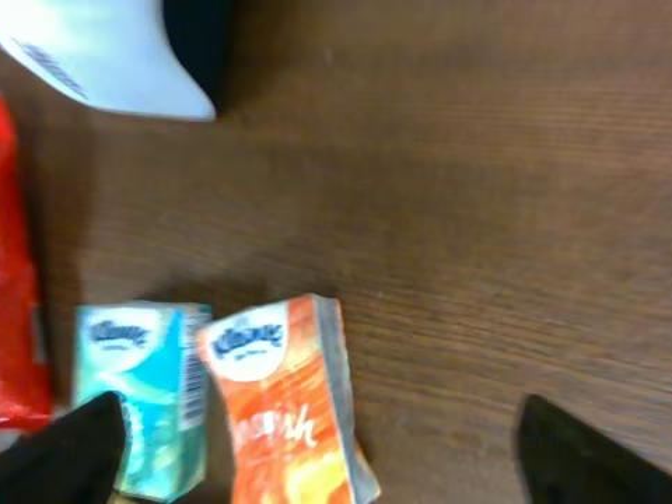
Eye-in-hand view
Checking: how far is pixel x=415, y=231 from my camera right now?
177 mm
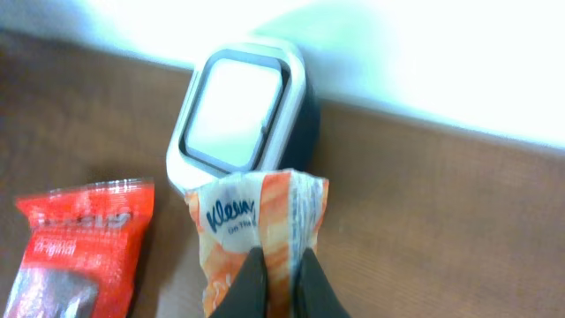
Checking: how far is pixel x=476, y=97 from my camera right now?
202 mm
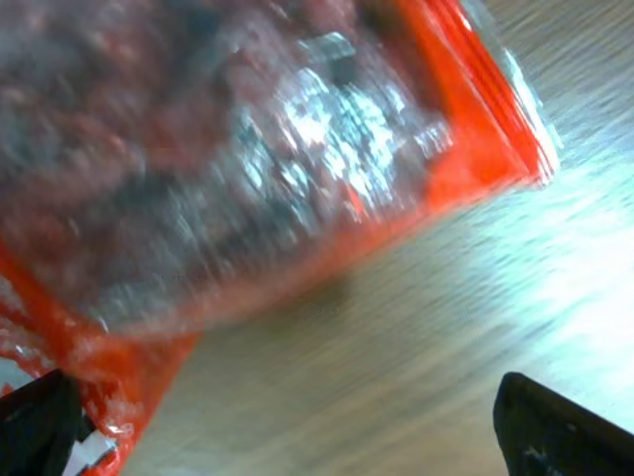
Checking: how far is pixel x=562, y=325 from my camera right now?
141 mm
